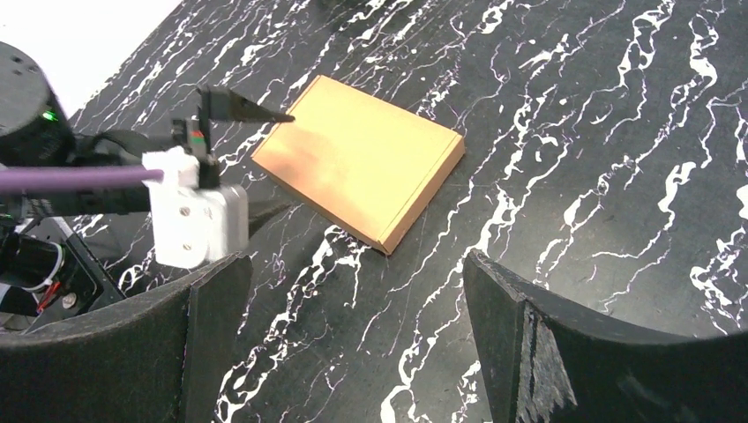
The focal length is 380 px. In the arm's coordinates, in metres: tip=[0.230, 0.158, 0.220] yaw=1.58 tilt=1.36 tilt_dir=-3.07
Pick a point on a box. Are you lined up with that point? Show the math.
Box: pixel (362, 158)
Where the gripper would land if it went straight down: (440, 342)
Gap right in the picture ≈ -0.056 m
Gap up in the picture ≈ 0.177 m
Picture right, in the arm's axes = (cos(yaw), sin(yaw)) = (cos(1.58), sin(1.58)) = (-0.009, 1.000)
Picture up, in the arm's axes = (-sin(yaw), cos(yaw)) = (-1.000, -0.009)
Move = gap right × picture right + gap up × picture up = -0.056 × (-0.009, 1.000) + 0.177 × (-1.000, -0.009) = (-0.176, -0.058) m
Goal = tip + move = (0.230, 0.158) + (-0.176, -0.058) = (0.054, 0.100) m
Distance to move = √((-0.176)² + (-0.058)²) = 0.185 m
Lined up (within 0.02 m)? 0.185 ≥ 0.02, so no
